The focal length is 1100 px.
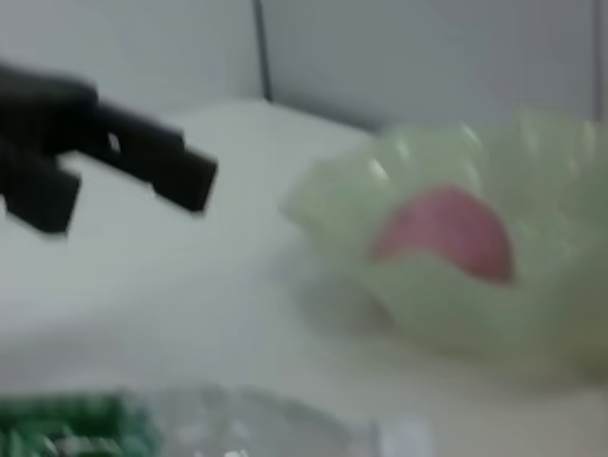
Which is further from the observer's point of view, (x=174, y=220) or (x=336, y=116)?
(x=336, y=116)

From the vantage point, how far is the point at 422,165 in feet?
1.958

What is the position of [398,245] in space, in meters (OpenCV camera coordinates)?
(0.043, 0.008, 0.511)

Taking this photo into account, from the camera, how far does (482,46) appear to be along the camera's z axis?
2.255 feet

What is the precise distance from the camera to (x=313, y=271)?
58.9cm

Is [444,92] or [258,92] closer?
[444,92]

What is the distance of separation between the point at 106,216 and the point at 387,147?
0.682ft

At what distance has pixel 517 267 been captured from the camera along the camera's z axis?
1.821ft

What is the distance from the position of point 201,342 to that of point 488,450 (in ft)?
0.517

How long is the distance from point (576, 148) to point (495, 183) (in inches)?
1.78

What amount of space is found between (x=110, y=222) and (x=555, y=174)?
10.80 inches

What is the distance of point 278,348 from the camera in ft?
1.672

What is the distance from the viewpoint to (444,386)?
46.3 cm

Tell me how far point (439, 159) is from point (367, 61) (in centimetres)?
23.0

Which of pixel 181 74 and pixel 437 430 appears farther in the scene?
pixel 181 74

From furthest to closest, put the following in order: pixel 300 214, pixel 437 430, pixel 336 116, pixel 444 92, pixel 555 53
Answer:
1. pixel 336 116
2. pixel 444 92
3. pixel 555 53
4. pixel 300 214
5. pixel 437 430

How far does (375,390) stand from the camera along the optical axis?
1.526ft

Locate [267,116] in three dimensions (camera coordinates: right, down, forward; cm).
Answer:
(-2.9, -9.1, 89.3)

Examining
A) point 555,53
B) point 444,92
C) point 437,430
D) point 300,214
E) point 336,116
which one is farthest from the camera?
point 336,116

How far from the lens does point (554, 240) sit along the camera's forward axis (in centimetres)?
58.1

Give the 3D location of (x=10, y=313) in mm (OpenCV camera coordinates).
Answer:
(-154, 45, 576)

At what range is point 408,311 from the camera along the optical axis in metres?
0.479
